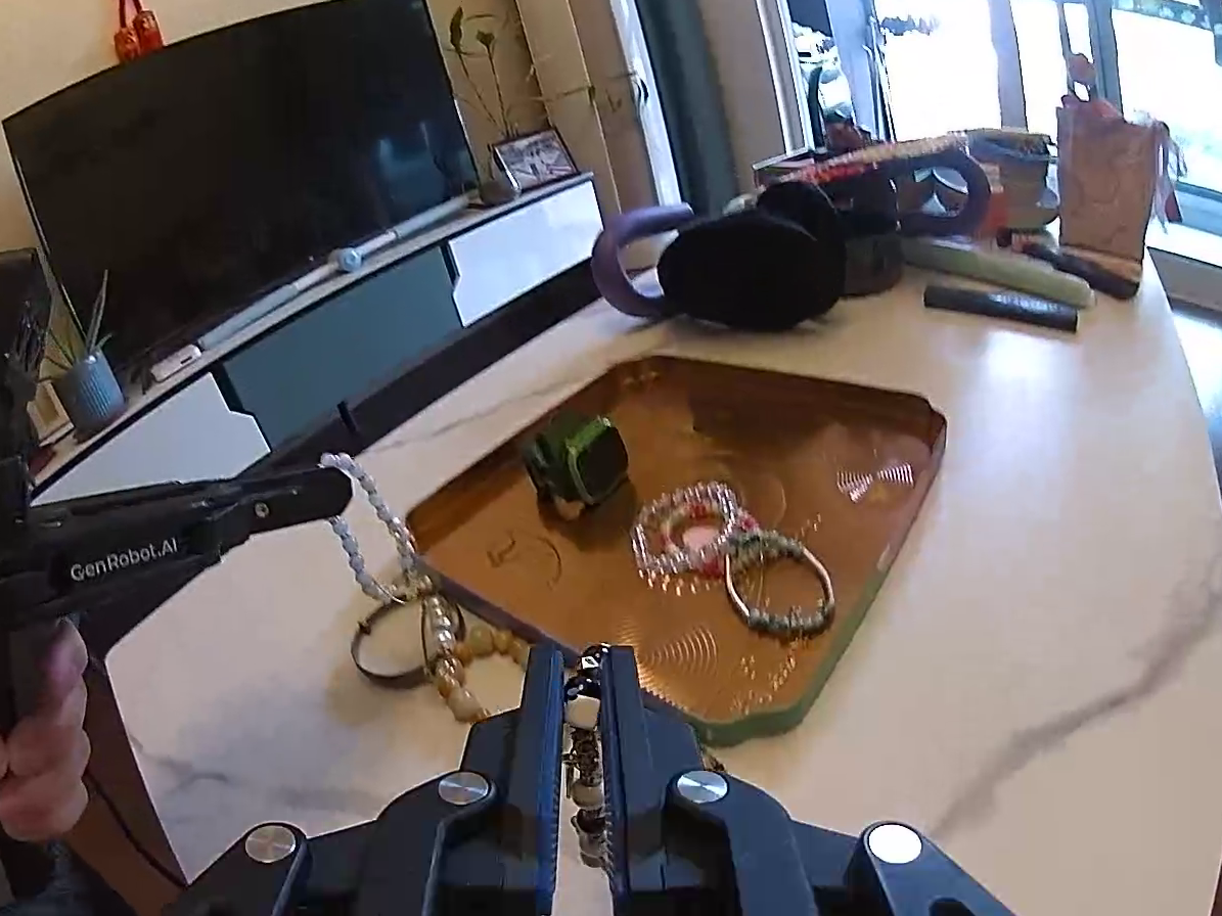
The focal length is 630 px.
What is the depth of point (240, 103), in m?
1.024
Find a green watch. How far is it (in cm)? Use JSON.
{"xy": [576, 458], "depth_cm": 34.6}
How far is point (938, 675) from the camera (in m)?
0.219
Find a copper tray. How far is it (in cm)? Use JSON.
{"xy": [831, 463], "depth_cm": 34.1}
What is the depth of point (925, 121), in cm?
256.8
